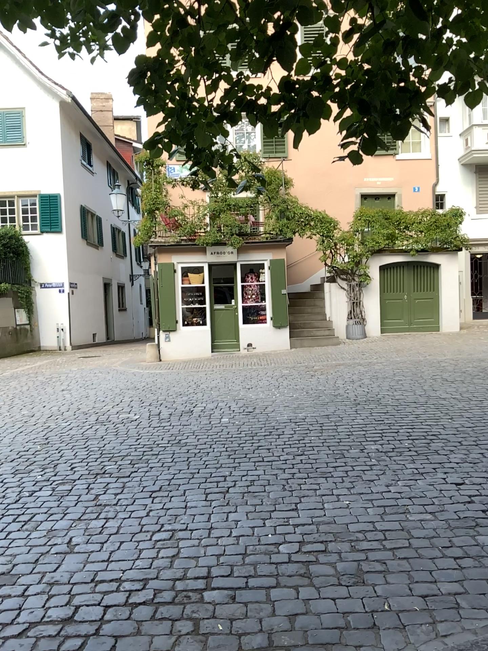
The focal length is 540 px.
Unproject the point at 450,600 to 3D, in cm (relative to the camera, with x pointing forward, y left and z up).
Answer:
(267, -101, -136)

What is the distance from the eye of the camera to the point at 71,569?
3160 millimetres

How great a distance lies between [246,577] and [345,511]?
1055mm

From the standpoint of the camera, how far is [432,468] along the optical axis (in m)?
4.45

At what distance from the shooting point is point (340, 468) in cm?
460

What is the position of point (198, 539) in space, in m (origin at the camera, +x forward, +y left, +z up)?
(3.48, 0.30, -1.38)

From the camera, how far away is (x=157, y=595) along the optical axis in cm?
285

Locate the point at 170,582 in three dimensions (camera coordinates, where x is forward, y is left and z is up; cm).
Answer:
(297, 41, -142)

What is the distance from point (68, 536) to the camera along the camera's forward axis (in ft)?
11.8

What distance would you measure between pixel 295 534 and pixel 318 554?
0.30 meters

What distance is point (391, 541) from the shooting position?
10.9ft

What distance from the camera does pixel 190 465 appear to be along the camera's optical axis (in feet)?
16.2

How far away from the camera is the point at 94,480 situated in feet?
15.4

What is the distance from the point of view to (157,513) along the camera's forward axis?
390 cm
